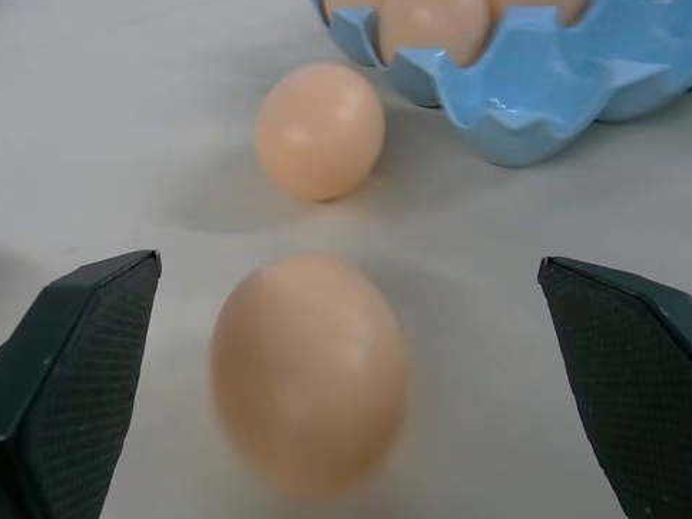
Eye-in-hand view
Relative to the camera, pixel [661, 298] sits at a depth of 7.9 cm.
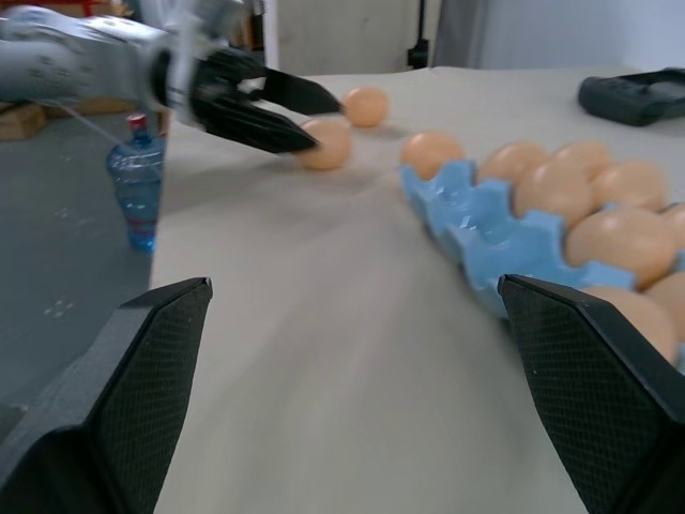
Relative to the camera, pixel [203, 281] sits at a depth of 9.8 cm.
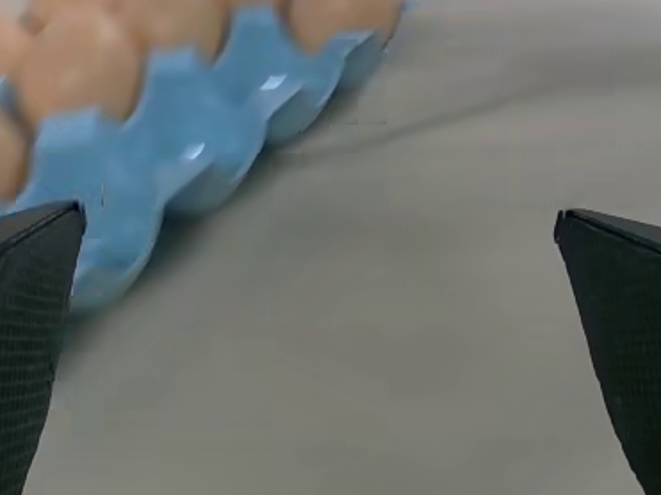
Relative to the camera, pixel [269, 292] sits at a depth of 21.0 cm.
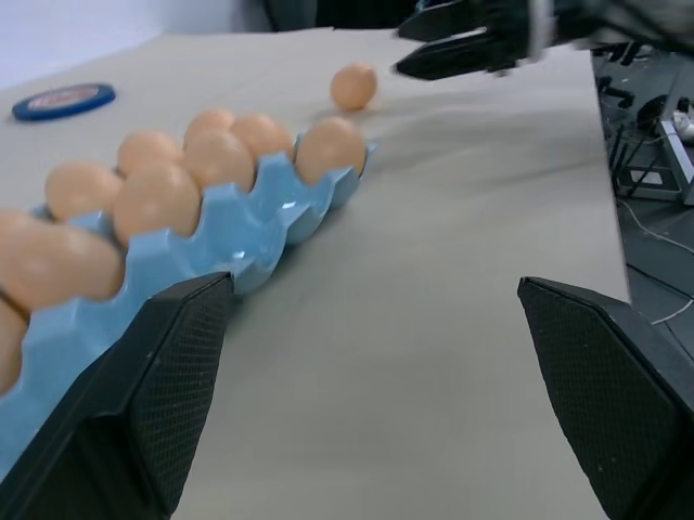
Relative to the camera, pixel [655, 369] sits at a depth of 6.1 cm.
